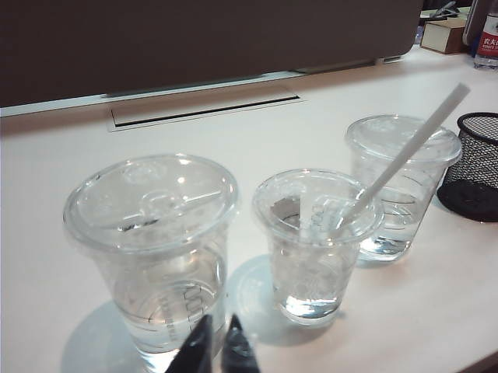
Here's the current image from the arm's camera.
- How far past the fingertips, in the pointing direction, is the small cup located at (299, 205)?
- ~6.2 inches
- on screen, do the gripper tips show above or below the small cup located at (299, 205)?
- Below
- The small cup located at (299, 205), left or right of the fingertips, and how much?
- Right 1.6 inches
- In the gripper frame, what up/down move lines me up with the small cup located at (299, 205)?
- Down 2.3 inches
